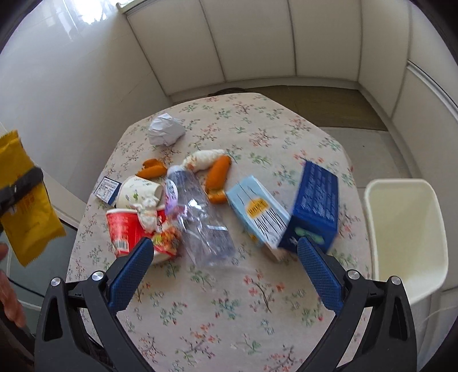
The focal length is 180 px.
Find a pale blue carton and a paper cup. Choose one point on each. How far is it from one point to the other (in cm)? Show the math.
Pale blue carton: at (258, 212), depth ≈ 22.5 cm
Paper cup: at (137, 195), depth ≈ 28.8 cm
Offset across the image ≈ 20.0 cm
Depth offset = 28.8 - 22.5 = 6.3 cm
Total distance = √(offset across the image² + depth offset²) = √(20.0² + 6.3²) = 21.0 cm
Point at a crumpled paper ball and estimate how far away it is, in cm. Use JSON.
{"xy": [165, 129], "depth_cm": 33.6}
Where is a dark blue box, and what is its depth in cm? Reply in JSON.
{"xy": [315, 212], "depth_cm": 16.5}
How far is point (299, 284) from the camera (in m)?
0.191
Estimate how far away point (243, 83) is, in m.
0.894
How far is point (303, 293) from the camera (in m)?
0.182
